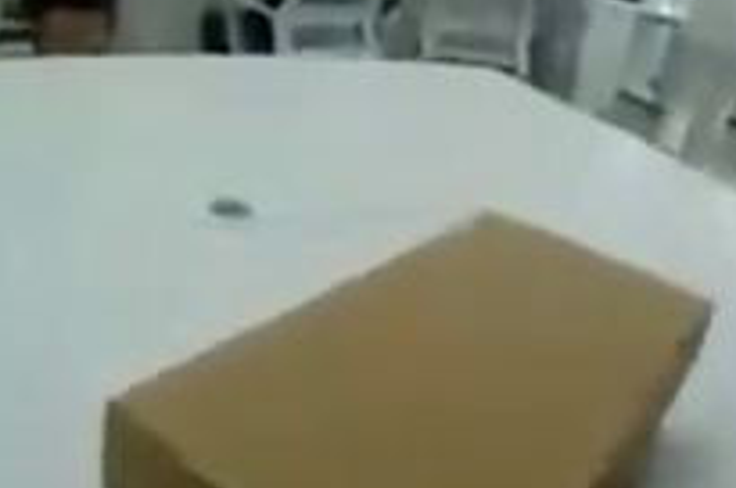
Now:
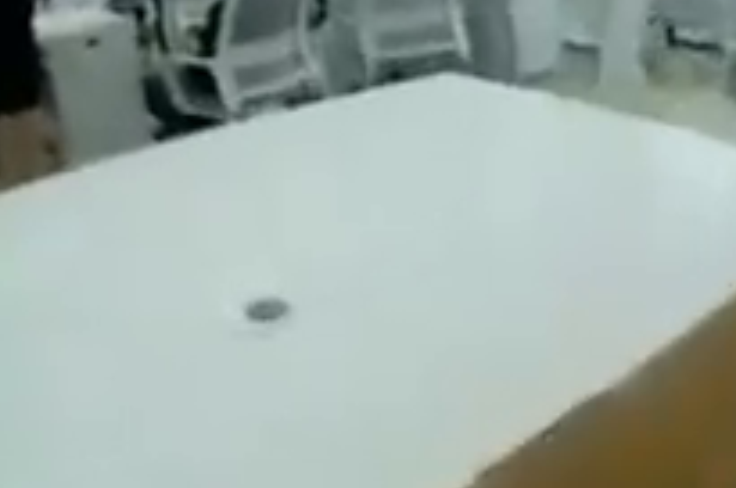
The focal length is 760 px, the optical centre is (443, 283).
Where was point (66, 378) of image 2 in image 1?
[23, 216]
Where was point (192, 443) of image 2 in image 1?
[115, 296]
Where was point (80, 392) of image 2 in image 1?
[31, 230]
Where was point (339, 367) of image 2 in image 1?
[282, 271]
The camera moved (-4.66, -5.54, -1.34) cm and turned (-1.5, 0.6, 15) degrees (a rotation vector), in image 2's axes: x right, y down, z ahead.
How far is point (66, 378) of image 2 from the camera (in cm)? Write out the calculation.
In image 1: (23, 216)
Lens distortion: too large to triangulate
Depth ≈ 56.3 cm
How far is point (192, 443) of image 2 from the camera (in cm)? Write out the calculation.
In image 1: (115, 296)
Lens distortion: too large to triangulate
Depth ≈ 49.3 cm
